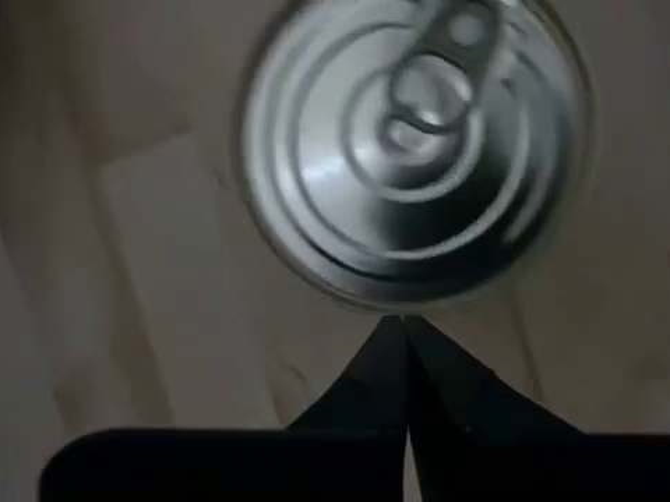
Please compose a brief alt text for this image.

Ring-pull metal can viewed from above

The point at (129, 424) or the silver-topped can located at (413, 147), farther from camera? Reply in plain English.

The point at (129, 424) is the more distant one.

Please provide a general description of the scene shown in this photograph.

The dimly lit photograph looks down on a round metal can with a ring-pull lid, set against a surface that resembles wooden planks. Dark, silhouetted parts, apparently belonging to the gripper, occupy the lower edge of the view. The image is somewhat blurred.

Estimate the camera's range to the point at (304, 257). Measure in centimetres. Reply in plain English.

It's about 15.8 centimetres away.

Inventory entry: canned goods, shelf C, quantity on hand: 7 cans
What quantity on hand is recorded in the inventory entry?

7 cans

What's the as-the-crow-flies distance from the silver-topped can located at (413, 147) to the point at (630, 188) (centimetres)? Reply in plain English.

Just about 6.6 centimetres.

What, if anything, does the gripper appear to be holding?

Nothing appears to be held

Determine whether the point at (642, 303) is located at a distance greater than 32 centimetres from the camera.

no

